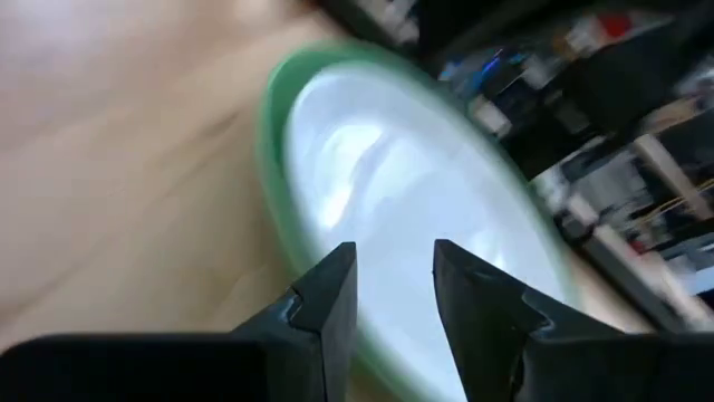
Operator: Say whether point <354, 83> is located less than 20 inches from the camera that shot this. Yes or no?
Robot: yes
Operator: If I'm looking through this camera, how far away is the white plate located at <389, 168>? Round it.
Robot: 10 inches
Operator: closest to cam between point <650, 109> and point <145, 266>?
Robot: point <145, 266>
